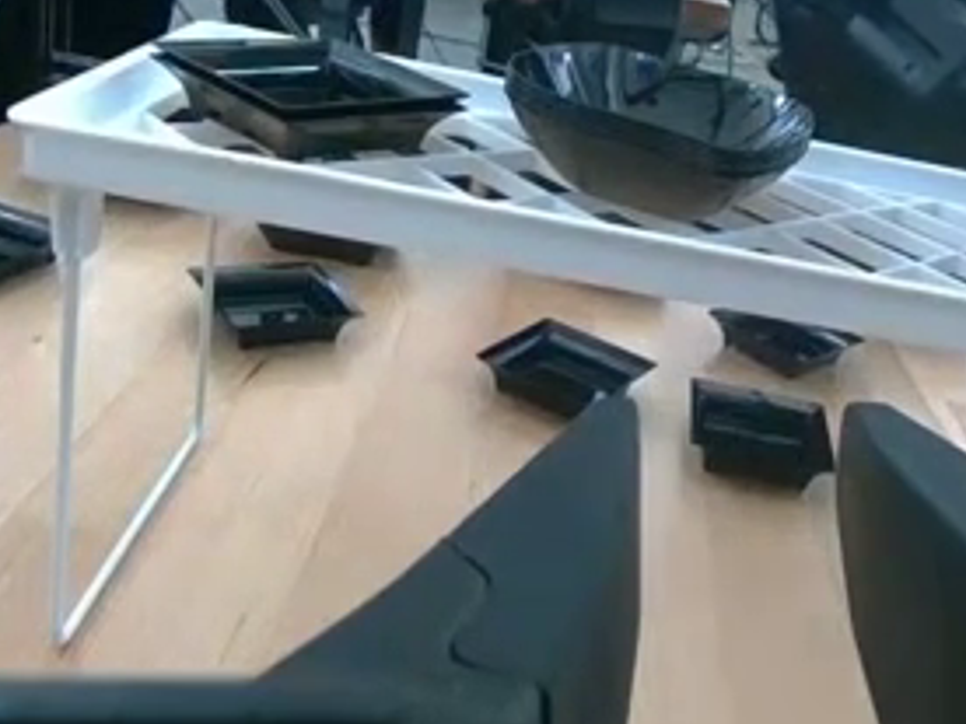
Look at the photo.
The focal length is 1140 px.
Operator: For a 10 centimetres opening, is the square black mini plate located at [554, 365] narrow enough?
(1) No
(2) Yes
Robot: (2)
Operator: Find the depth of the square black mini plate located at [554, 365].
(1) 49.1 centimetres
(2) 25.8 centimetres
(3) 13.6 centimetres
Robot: (1)
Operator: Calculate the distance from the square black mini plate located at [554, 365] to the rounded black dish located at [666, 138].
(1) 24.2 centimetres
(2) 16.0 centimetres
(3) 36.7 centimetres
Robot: (1)
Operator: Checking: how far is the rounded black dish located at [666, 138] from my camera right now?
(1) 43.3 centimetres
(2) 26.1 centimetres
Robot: (2)
